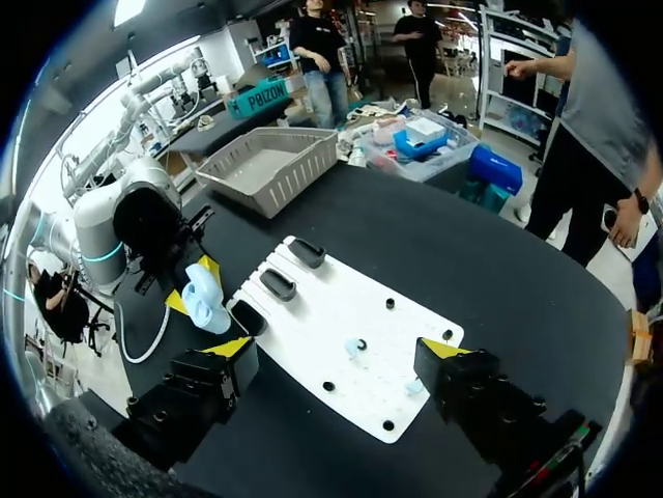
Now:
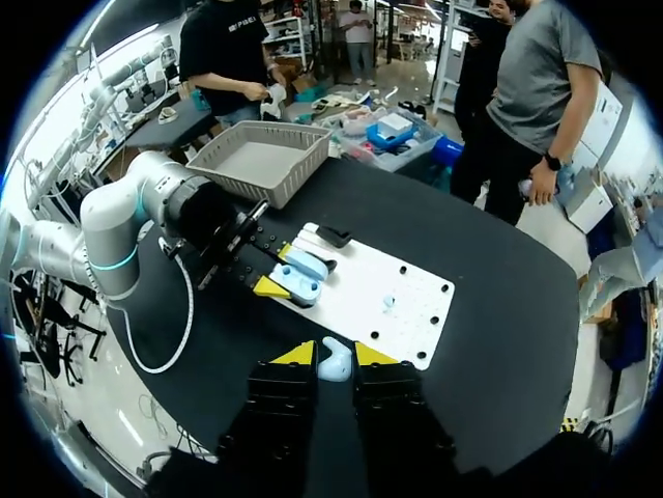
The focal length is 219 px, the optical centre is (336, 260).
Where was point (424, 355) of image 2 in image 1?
[392, 426]
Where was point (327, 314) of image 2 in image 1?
[284, 350]
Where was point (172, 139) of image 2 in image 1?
[204, 146]
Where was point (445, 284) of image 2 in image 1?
[449, 329]
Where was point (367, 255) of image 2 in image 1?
[347, 280]
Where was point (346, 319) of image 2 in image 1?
[302, 357]
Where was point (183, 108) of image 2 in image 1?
[223, 116]
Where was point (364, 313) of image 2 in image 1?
[324, 356]
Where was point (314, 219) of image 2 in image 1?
[297, 232]
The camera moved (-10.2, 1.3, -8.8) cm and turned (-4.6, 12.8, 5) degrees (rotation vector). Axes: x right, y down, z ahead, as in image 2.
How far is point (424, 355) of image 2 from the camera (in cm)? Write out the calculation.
Same point in image 1: (392, 426)
Lens distortion: too large to triangulate
Depth: about 29.0 cm
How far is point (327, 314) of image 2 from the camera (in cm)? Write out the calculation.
Same point in image 1: (284, 350)
Lens distortion: too large to triangulate
Depth: about 33.3 cm
